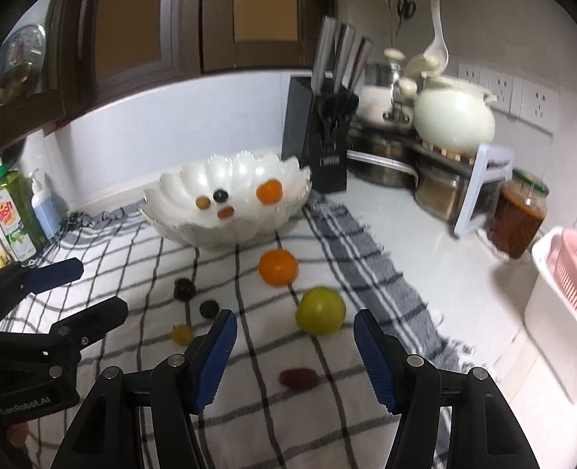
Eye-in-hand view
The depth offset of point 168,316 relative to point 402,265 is -6.0 cm.
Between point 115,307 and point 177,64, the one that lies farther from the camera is point 177,64.
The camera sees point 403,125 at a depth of 41.6 cm.
